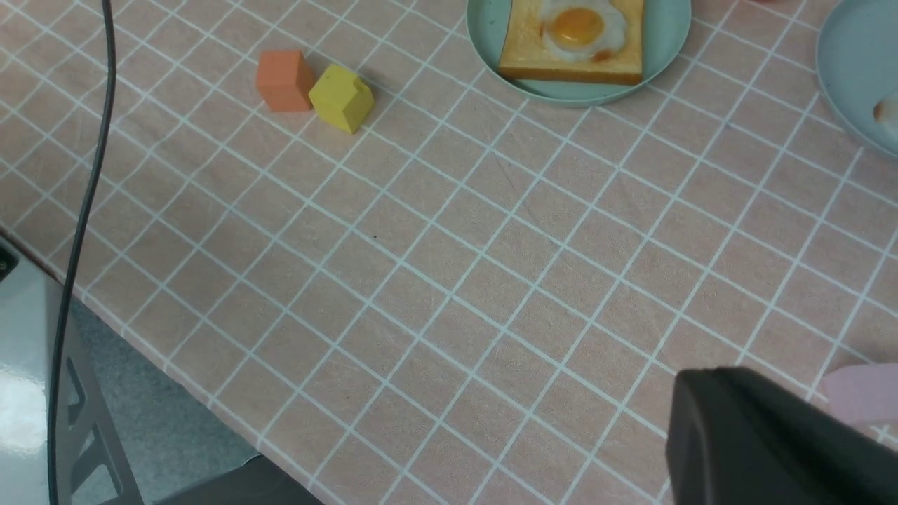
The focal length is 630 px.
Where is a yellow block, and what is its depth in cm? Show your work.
Pixel: (341, 97)
Opposite edges: (317, 81), (366, 116)
Size in the image = √((366 - 317)² + (116 - 81)²) = 60 px
Physical size ≈ 4.7 cm
Depth = focal length × physical size / size in the image = 630 × 4.7 / 60 = 49.4 cm
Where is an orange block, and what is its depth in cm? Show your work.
Pixel: (285, 76)
Opposite edges: (284, 50), (286, 110)
Size in the image = √((286 - 284)² + (110 - 50)²) = 60 px
Physical size ≈ 4.9 cm
Depth = focal length × physical size / size in the image = 630 × 4.9 / 60 = 51.5 cm
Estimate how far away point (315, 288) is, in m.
0.489
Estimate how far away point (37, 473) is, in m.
0.469
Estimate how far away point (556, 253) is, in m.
0.480
